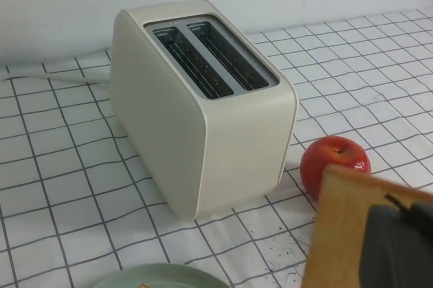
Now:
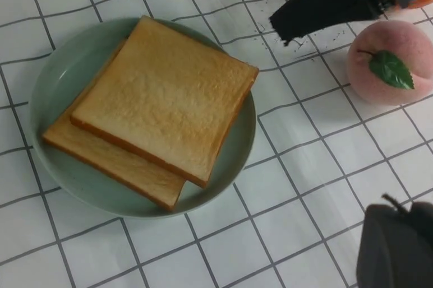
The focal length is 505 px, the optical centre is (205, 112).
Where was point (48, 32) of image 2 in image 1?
[71, 281]
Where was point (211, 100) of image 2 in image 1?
out of view
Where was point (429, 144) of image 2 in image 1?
out of view
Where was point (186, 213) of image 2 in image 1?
out of view
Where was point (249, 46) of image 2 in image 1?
[261, 285]
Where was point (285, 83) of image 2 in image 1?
out of view
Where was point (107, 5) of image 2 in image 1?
[127, 251]
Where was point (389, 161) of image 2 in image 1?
out of view
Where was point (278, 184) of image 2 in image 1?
out of view
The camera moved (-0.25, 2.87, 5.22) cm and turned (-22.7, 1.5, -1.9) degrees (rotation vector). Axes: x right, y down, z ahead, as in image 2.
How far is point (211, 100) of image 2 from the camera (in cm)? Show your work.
Same point in image 1: out of view, so can't triangulate
Estimated depth ≈ 40.9 cm
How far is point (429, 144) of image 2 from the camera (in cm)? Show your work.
Same point in image 1: out of view, so can't triangulate
Estimated depth ≈ 47.2 cm
